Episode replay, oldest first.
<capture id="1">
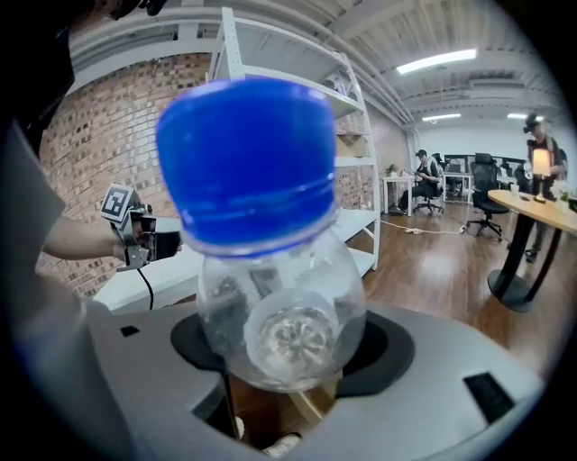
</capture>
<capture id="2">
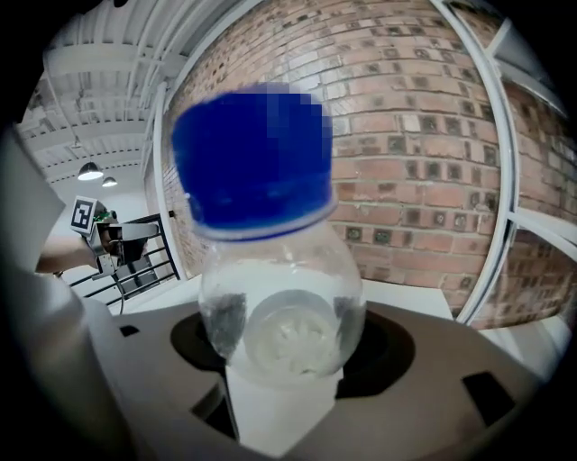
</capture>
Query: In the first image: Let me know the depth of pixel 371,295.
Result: Roughly 36.8 inches
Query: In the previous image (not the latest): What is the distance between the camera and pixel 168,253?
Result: Roughly 9.0 inches
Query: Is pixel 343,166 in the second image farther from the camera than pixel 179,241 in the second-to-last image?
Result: Yes
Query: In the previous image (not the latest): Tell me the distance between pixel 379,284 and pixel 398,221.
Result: Roughly 65.8 inches
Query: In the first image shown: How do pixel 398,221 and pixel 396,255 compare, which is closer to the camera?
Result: Pixel 396,255
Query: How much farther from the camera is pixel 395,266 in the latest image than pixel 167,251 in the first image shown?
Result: 4.2 inches
